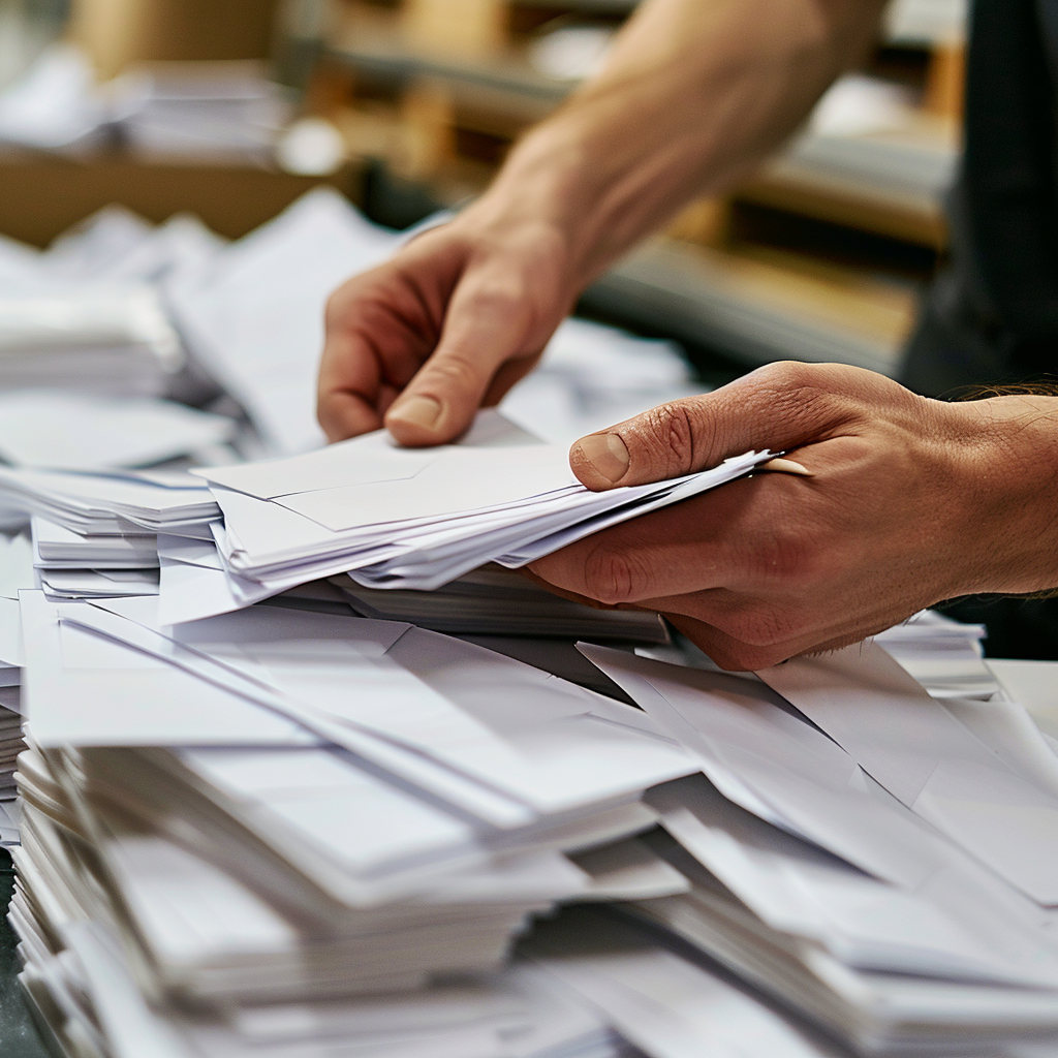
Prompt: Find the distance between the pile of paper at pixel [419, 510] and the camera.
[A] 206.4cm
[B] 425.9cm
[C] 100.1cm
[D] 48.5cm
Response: [D] 48.5cm

